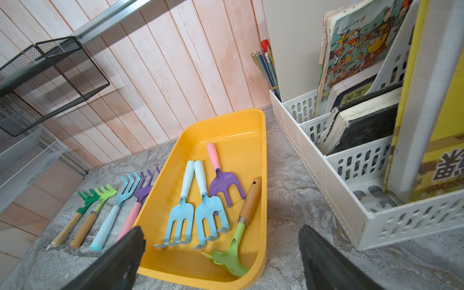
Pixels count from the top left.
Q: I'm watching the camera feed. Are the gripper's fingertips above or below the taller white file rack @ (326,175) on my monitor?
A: Below
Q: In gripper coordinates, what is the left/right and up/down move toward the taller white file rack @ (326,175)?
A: 14.9 centimetres to the right, 5.7 centimetres down
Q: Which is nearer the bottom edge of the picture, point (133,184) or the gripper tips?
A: The gripper tips
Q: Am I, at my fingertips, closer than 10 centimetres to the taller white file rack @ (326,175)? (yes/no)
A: No
